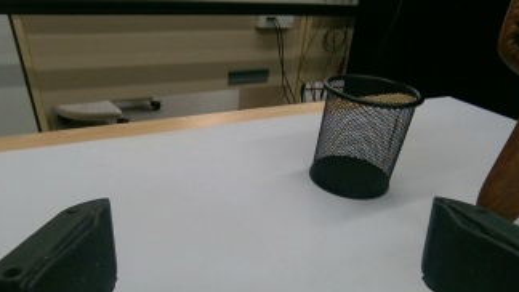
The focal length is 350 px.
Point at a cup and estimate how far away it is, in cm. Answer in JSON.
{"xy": [370, 103], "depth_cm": 28.9}
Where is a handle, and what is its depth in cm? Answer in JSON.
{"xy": [506, 185], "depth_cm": 25.7}
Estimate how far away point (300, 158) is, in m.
0.41
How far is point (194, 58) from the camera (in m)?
1.47
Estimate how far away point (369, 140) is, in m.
0.31
